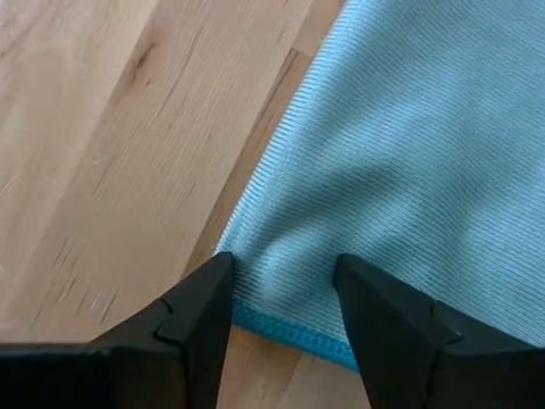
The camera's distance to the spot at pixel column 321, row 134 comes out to 4.0 inches.
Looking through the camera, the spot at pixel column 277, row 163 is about 4.0 inches away.
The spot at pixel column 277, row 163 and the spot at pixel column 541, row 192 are 3.0 inches apart.
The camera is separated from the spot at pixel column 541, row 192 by 4.2 inches.
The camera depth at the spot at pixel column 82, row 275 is 4.1 inches.
